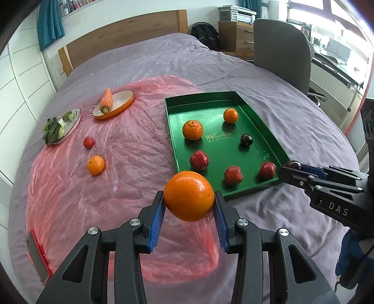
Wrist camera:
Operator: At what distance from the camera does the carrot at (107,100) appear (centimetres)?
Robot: about 41.3 cm
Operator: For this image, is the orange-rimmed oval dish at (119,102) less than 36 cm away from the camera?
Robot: no
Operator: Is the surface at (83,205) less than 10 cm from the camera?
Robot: no
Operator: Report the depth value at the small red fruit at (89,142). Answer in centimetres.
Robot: about 32.4 cm
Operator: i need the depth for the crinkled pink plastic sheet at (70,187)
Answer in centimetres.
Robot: about 25.7 cm
